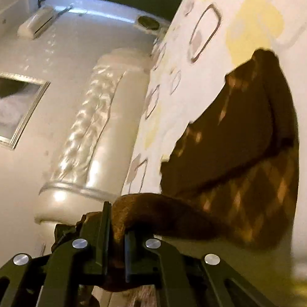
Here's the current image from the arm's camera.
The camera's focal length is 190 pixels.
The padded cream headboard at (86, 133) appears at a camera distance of 142 centimeters.
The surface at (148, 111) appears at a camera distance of 129 centimeters.
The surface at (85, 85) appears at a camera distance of 170 centimeters.
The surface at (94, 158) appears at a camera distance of 131 centimeters.
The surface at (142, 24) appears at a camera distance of 227 centimeters.
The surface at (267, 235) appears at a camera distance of 18 centimeters.
